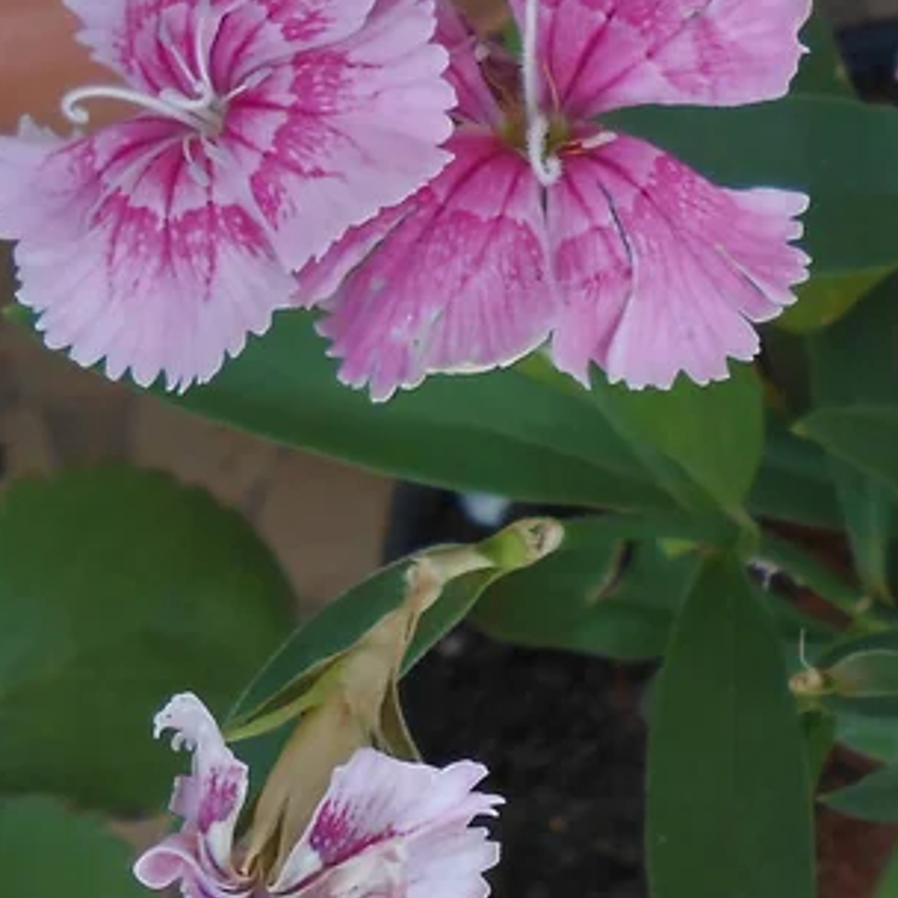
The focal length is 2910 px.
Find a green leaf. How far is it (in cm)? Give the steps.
Location: (429, 423)
Opposite edges: (169, 400), (666, 494)
Span in the image = √((666 - 169)² + (494 - 400)²) = 506 px
Physical span ≈ 3.5 cm
Distance from the camera = focal length · physical span / span in the image = 2910 · 3.5 / 506 = 20.1 cm
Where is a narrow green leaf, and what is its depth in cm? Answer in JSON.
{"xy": [725, 822], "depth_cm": 19.4}
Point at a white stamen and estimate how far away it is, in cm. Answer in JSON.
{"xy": [530, 75], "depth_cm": 17.1}
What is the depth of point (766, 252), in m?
0.17
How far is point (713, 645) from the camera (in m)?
0.20
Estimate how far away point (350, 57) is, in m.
0.17
